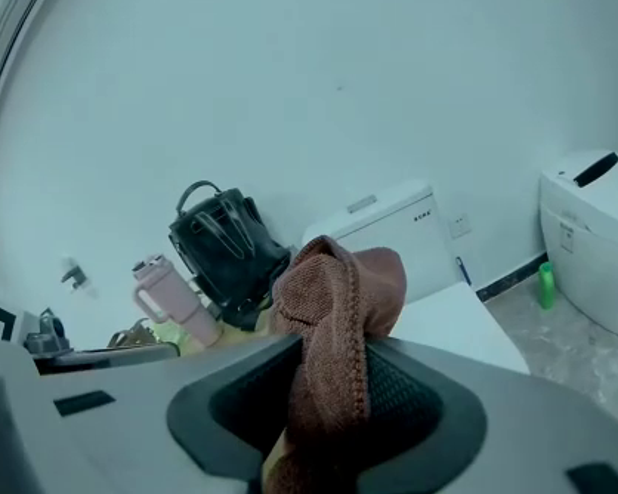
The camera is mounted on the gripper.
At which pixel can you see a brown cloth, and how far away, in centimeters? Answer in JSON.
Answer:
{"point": [339, 290], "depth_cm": 9.8}
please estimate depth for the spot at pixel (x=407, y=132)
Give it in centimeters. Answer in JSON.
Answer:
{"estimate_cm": 59.9}
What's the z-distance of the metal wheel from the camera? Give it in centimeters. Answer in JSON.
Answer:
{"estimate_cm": null}
